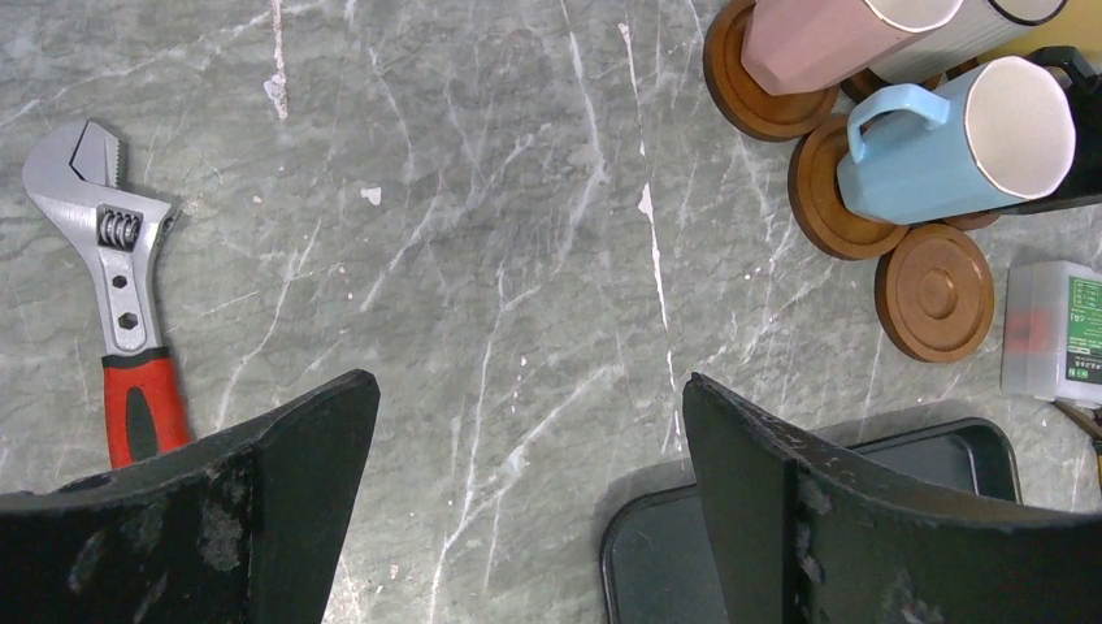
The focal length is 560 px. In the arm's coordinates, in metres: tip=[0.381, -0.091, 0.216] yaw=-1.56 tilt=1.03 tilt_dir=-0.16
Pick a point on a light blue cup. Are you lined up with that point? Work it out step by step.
Light blue cup: pixel (970, 152)
Where the gripper would land, going straight down: (448, 379)
Error right in the picture ≈ 0.266 m
Error up in the picture ≈ 0.127 m
Picture right, in the arm's axes = (cos(yaw), sin(yaw)) = (cos(-1.56), sin(-1.56)) = (0.011, -1.000)
Picture up, in the arm's axes = (-sin(yaw), cos(yaw)) = (1.000, 0.011)
Move = error right · picture right + error up · picture up = 0.266 · (0.011, -1.000) + 0.127 · (1.000, 0.011) = (0.130, -0.265) m
Target = tip + move = (0.381, -0.091) + (0.130, -0.265) = (0.511, -0.356) m
Distance to move = √(0.130² + (-0.265)²) = 0.295 m
Lined up (within 0.02 m)? 0.295 ≥ 0.02, so no
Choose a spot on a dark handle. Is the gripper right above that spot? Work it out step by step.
Dark handle: pixel (143, 402)
Where the gripper would land, going straight down: (448, 379)
Error right in the picture ≈ -0.156 m
Error up in the picture ≈ -0.013 m
Picture right, in the arm's axes = (cos(yaw), sin(yaw)) = (cos(-1.56), sin(-1.56)) = (0.011, -1.000)
Picture up, in the arm's axes = (-sin(yaw), cos(yaw)) = (1.000, 0.011)
Move = error right · picture right + error up · picture up = -0.156 · (0.011, -1.000) + (-0.013) · (1.000, 0.011) = (-0.015, 0.156) m
Target = tip + move = (0.381, -0.091) + (-0.015, 0.156) = (0.366, 0.065) m
Distance to move = √((-0.015)² + 0.156²) = 0.157 m
Lined up (within 0.02 m)? 0.157 ≥ 0.02, so no
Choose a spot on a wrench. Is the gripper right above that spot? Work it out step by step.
Wrench: pixel (112, 221)
Where the gripper would land, going straight down: (448, 379)
Error right in the picture ≈ -0.177 m
Error up in the picture ≈ 0.079 m
Picture right, in the arm's axes = (cos(yaw), sin(yaw)) = (cos(-1.56), sin(-1.56)) = (0.011, -1.000)
Picture up, in the arm's axes = (-sin(yaw), cos(yaw)) = (1.000, 0.011)
Move = error right · picture right + error up · picture up = -0.177 · (0.011, -1.000) + 0.079 · (1.000, 0.011) = (0.077, 0.178) m
Target = tip + move = (0.381, -0.091) + (0.077, 0.178) = (0.458, 0.087) m
Distance to move = √(0.077² + 0.178²) = 0.194 m
Lined up (within 0.02 m)? 0.194 ≥ 0.02, so no
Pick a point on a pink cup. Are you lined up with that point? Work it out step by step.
Pink cup: pixel (816, 39)
Where the gripper would land, going straight down: (448, 379)
Error right in the picture ≈ 0.197 m
Error up in the picture ≈ 0.201 m
Picture right, in the arm's axes = (cos(yaw), sin(yaw)) = (cos(-1.56), sin(-1.56)) = (0.011, -1.000)
Picture up, in the arm's axes = (-sin(yaw), cos(yaw)) = (1.000, 0.011)
Move = error right · picture right + error up · picture up = 0.197 · (0.011, -1.000) + 0.201 · (1.000, 0.011) = (0.203, -0.195) m
Target = tip + move = (0.381, -0.091) + (0.203, -0.195) = (0.584, -0.286) m
Distance to move = √(0.203² + (-0.195)²) = 0.281 m
Lined up (within 0.02 m)? 0.281 ≥ 0.02, so no
